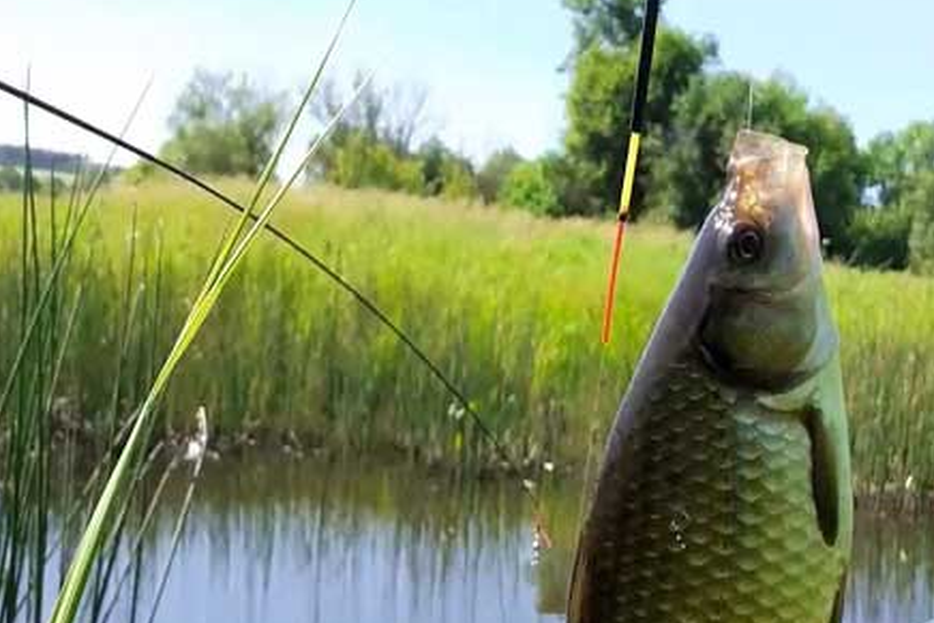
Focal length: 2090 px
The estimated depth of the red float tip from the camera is 44.1 centimeters.
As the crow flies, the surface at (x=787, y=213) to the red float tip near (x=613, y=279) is 4.0 centimeters.
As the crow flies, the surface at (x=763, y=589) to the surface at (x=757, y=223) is 7.5 centimeters.
